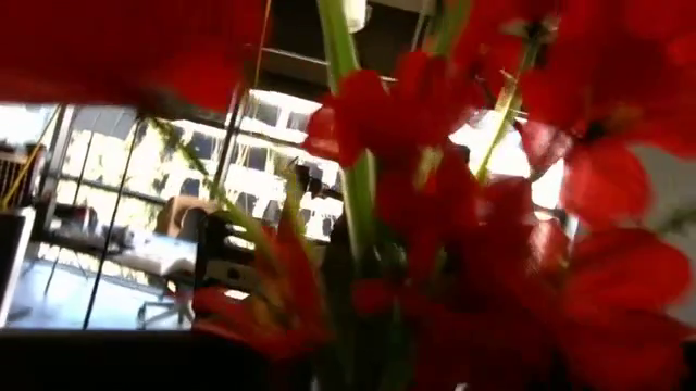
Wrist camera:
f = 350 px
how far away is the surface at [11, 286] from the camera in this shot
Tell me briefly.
It's about 5.0 ft away.

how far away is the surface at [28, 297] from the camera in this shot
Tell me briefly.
It's about 8.4 ft away.

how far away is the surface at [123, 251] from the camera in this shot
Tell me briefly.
It's about 5.6 ft away.

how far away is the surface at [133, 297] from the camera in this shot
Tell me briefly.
It's about 9.8 ft away.

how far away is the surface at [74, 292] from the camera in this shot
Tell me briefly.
It's about 9.1 ft away.

